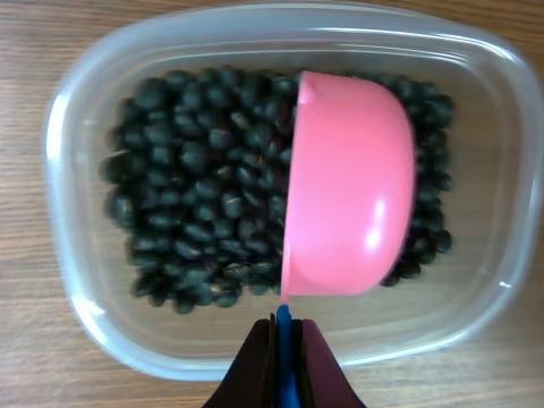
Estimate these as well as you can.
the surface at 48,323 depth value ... 192mm.
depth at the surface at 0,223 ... 177mm.
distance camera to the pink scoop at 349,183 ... 96mm.
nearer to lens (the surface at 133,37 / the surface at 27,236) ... The surface at 133,37.
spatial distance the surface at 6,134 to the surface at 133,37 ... 107mm.
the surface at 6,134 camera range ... 167mm.
